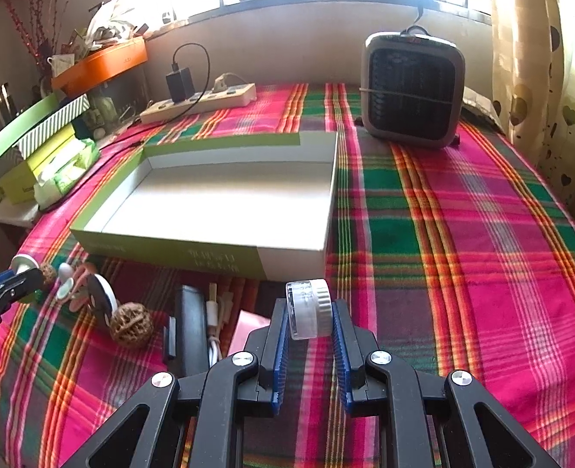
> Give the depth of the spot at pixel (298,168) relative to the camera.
The camera is 10.3 in from the spot at pixel (298,168).
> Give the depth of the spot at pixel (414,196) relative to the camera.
The camera is 8.6 in from the spot at pixel (414,196).
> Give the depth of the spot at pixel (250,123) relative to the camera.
The camera is 14.4 in from the spot at pixel (250,123).
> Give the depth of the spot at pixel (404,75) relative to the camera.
The camera is 8.8 in from the spot at pixel (404,75).
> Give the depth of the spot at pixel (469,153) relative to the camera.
The camera is 10.5 in from the spot at pixel (469,153).
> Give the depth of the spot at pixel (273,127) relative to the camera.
The camera is 13.8 in from the spot at pixel (273,127).
